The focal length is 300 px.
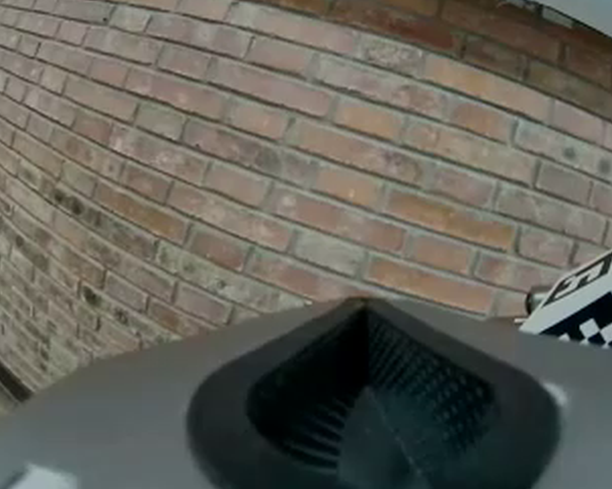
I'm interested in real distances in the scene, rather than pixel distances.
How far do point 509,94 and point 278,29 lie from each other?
41.7cm

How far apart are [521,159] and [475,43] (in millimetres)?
215

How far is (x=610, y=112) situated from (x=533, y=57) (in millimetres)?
190

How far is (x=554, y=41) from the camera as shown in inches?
13.44

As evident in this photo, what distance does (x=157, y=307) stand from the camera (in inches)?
24.11

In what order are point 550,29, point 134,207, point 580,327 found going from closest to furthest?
point 580,327
point 550,29
point 134,207

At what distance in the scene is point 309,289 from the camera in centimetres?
53.5

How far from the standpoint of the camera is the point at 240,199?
523mm

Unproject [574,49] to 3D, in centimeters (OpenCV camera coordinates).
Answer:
(47.3, -31.9, 33.5)

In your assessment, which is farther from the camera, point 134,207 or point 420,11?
point 134,207

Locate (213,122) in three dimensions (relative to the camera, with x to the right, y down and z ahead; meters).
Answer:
(-0.166, -0.202, 0.502)

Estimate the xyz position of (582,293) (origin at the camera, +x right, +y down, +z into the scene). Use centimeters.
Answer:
(15.0, 3.8, 13.5)

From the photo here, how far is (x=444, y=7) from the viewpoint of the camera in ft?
1.219

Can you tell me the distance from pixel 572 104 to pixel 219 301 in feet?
2.376

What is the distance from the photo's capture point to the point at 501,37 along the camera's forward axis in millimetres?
364

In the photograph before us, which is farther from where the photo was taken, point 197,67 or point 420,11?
point 197,67

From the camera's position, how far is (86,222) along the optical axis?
610 millimetres

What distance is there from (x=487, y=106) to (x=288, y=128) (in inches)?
13.20

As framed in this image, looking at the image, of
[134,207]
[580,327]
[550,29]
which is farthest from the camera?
[134,207]

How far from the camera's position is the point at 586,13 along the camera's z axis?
261 mm

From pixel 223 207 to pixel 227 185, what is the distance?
39mm

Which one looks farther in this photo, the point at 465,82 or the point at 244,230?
the point at 244,230

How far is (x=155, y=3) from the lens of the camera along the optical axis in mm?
473
